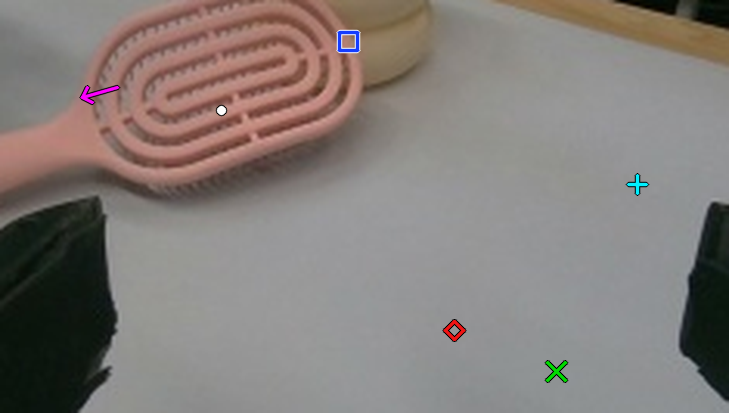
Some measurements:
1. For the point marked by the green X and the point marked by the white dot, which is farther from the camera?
the point marked by the white dot
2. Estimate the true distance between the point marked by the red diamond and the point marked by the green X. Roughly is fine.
3 cm
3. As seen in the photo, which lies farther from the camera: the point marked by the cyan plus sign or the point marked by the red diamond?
the point marked by the cyan plus sign
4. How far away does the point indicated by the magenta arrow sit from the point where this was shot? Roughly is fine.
26 cm
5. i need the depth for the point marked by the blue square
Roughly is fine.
29 cm
